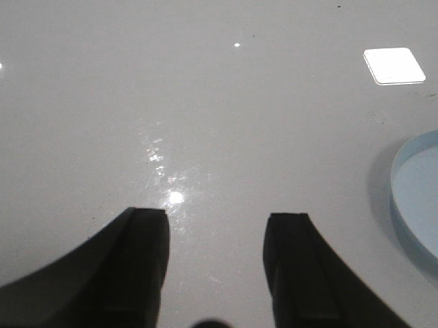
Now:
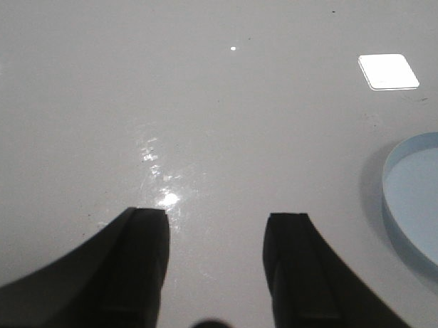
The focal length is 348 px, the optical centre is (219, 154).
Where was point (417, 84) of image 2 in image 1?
[424, 78]
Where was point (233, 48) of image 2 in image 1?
[237, 45]
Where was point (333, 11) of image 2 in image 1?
[339, 6]
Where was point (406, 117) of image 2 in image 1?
[414, 113]
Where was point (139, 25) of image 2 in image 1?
[142, 24]
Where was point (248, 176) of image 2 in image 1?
[253, 176]
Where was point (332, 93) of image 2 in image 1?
[338, 90]
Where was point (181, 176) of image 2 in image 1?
[185, 177]
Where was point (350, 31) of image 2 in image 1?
[355, 26]
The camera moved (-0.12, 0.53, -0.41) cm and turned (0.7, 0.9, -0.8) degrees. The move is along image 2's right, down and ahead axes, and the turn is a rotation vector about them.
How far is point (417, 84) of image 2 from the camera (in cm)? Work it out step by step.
Match in image 1: (424, 78)
Lens distortion: small
With the camera's turn undone = (424, 78) rotated by (-0.7, -0.9, 0.8) degrees = (417, 86)
Shift in y = 86 - 84 = 2 px, too small to triangulate
Depth by eye ≈ 48.8 cm
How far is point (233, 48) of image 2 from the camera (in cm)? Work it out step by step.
Match in image 1: (237, 45)
Lens distortion: small
With the camera's turn undone = (237, 45) rotated by (-0.7, -0.9, 0.8) degrees = (233, 50)
Shift in y = 50 - 48 = 2 px, too small to triangulate
Depth by eye ≈ 52.8 cm
